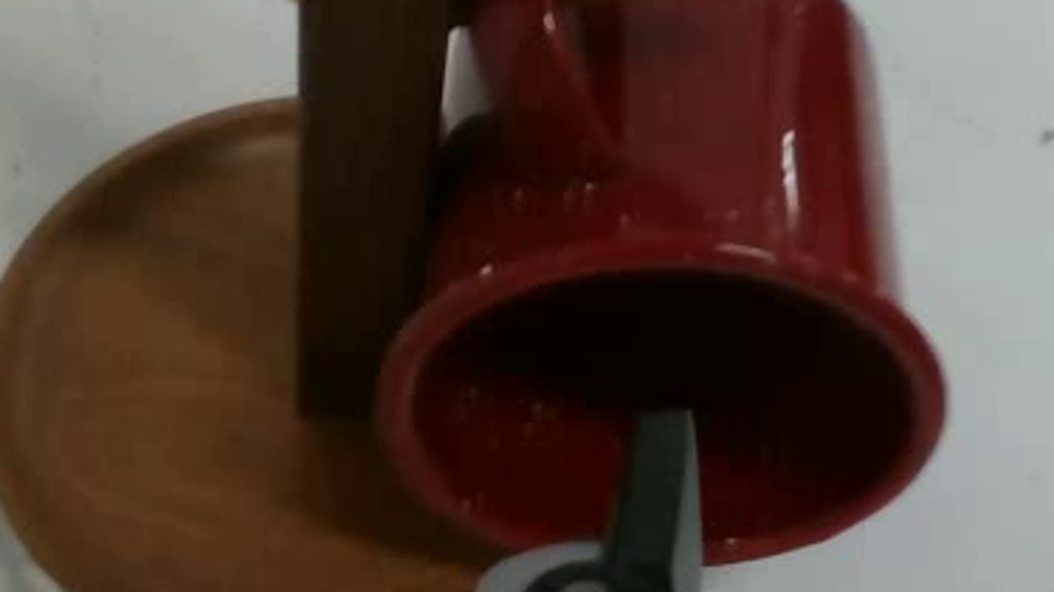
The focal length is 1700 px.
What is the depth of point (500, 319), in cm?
34.1
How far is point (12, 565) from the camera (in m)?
0.34
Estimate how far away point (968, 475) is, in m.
0.40
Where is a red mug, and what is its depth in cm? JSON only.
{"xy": [666, 235], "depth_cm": 26.5}
